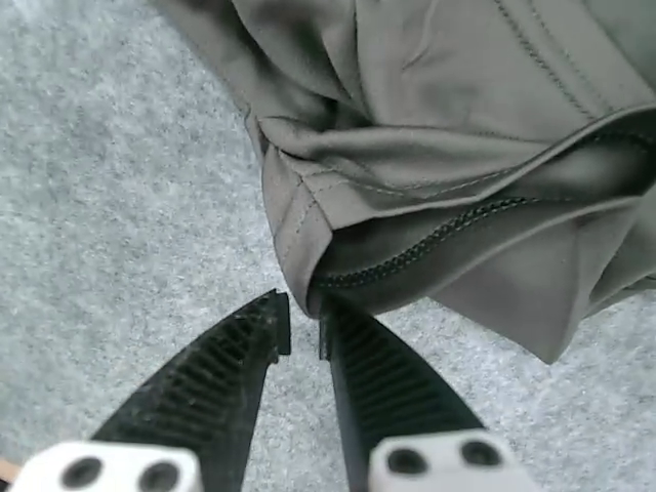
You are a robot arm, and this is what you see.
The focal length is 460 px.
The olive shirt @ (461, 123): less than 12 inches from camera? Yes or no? yes
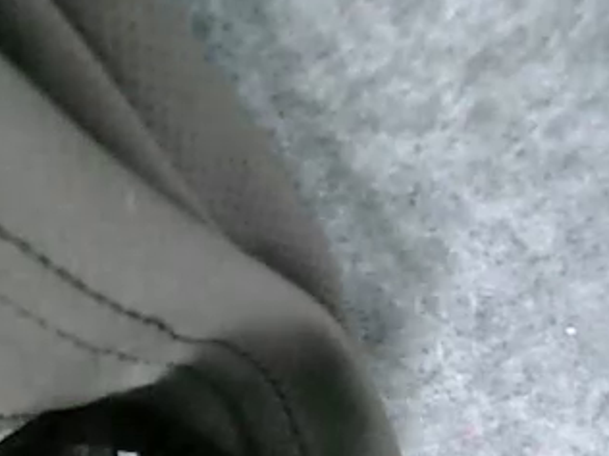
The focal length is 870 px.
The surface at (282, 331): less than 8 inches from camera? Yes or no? yes
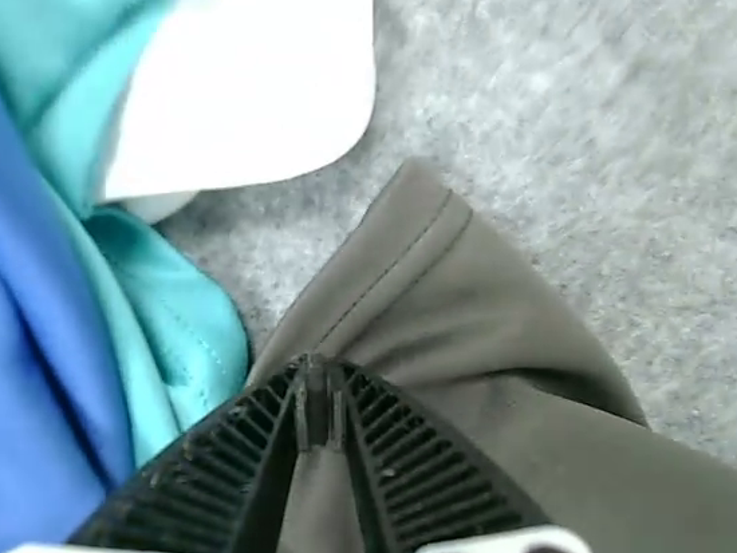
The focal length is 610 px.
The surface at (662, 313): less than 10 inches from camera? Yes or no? yes
